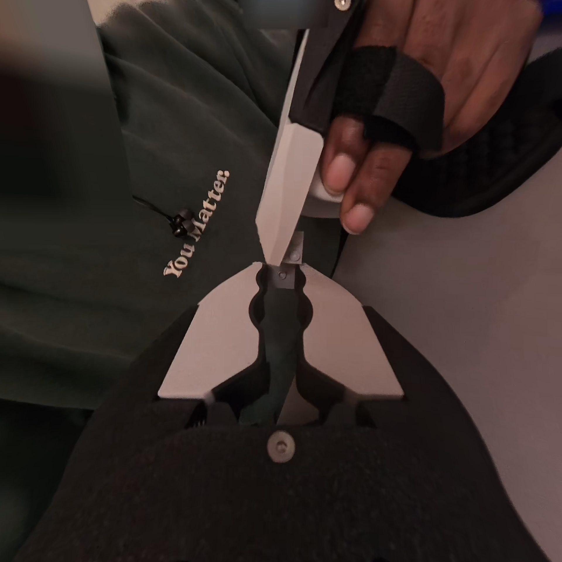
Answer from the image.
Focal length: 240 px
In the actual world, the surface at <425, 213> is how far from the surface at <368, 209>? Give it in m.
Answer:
I'd say 0.198 metres.
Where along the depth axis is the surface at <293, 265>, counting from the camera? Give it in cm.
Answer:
Roughly 13.1 centimetres from the viewpoint.
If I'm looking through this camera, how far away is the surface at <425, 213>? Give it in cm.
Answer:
The camera is 25.1 centimetres from the surface at <425, 213>.
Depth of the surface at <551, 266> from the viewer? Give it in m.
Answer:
0.175 metres, roughly.
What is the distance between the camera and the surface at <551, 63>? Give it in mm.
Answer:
Close to 203 millimetres.
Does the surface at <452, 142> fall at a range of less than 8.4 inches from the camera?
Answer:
yes
